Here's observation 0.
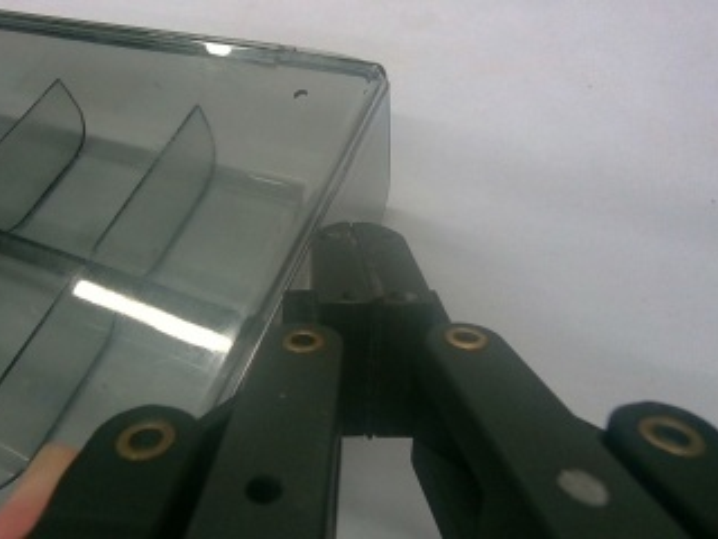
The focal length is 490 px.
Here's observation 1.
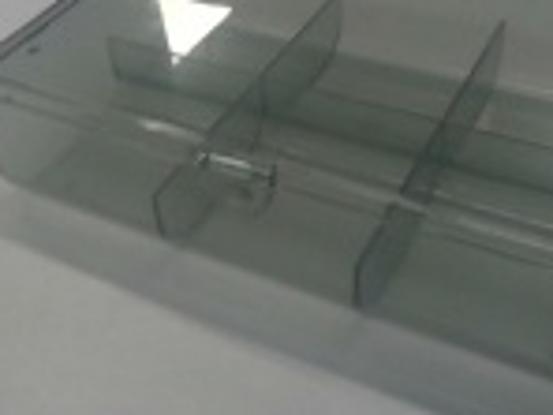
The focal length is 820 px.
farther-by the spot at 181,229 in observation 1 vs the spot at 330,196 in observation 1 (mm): 38
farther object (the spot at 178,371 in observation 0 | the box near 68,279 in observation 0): box near 68,279 in observation 0
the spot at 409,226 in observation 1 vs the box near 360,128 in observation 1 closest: spot at 409,226 in observation 1
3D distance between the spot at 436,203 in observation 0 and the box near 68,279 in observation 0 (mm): 122
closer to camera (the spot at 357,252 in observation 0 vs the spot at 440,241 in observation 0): spot at 357,252 in observation 0
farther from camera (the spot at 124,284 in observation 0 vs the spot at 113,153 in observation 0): spot at 113,153 in observation 0
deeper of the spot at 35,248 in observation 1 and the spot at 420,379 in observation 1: spot at 35,248 in observation 1
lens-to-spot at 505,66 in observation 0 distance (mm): 182
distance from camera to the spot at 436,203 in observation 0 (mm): 154
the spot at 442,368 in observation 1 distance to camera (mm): 202
